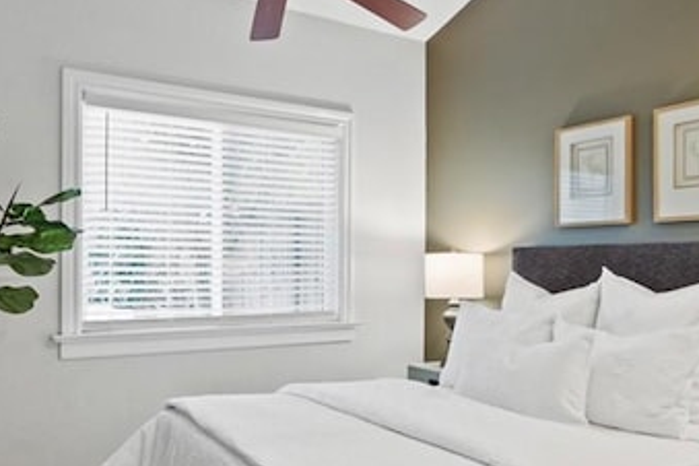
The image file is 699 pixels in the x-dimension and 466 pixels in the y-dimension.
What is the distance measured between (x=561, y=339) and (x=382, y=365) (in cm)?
196

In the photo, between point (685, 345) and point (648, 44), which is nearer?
point (685, 345)

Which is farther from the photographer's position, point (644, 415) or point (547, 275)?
point (547, 275)

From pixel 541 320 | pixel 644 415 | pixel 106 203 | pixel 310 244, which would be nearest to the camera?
pixel 644 415

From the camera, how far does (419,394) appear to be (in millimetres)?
2769

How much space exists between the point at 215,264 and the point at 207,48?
128 centimetres

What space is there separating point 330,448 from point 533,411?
96 centimetres

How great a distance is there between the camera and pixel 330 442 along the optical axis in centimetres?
208

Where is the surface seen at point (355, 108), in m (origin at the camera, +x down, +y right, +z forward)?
(-0.84, 0.03, 4.43)

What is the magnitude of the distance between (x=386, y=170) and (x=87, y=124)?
204 cm

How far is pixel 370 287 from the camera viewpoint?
176 inches

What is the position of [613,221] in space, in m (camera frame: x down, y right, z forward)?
(-0.05, 1.40, 3.49)

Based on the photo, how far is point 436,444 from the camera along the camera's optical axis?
2.05 metres

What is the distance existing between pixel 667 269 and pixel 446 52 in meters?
2.29

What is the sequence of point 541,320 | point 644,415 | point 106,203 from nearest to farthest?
1. point 644,415
2. point 541,320
3. point 106,203

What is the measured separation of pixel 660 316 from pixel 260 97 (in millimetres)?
2531

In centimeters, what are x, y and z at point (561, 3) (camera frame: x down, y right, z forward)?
(-134, 123, 388)

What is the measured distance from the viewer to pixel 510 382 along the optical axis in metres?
2.65

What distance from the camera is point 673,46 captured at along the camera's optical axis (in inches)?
130

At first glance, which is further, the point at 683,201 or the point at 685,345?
the point at 683,201

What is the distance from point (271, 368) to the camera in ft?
13.0

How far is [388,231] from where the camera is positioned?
4.57 metres

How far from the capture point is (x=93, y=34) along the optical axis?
343 cm
